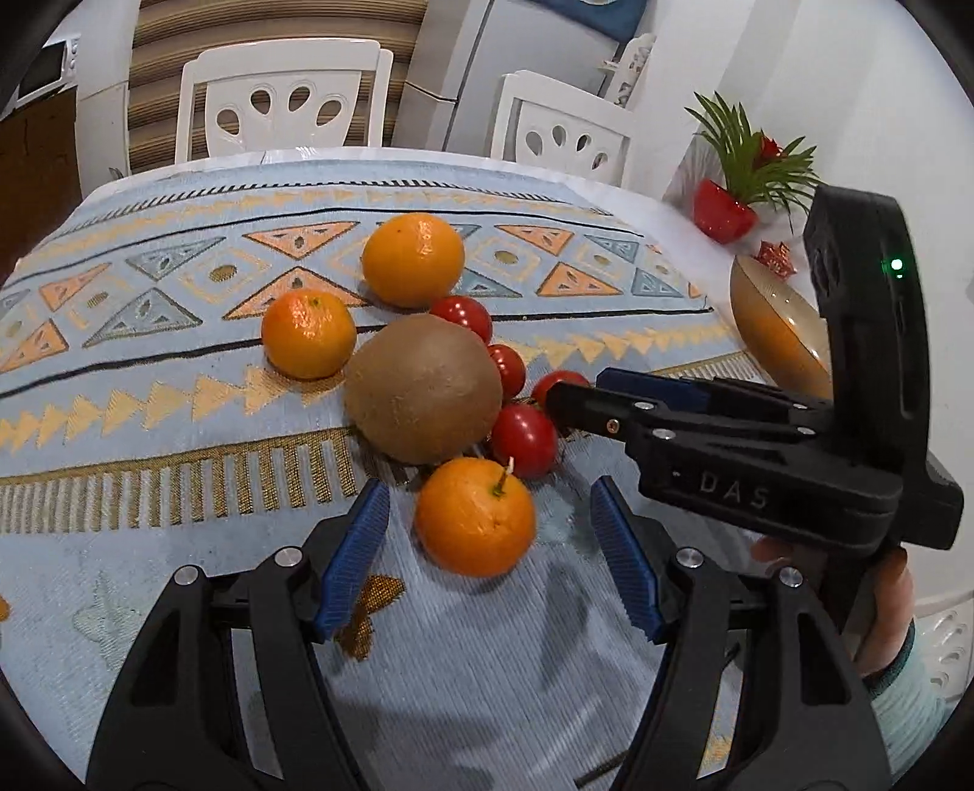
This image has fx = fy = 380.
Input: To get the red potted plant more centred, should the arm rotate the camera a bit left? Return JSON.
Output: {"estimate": "no"}
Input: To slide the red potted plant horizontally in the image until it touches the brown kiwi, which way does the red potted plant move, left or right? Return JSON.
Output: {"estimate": "left"}
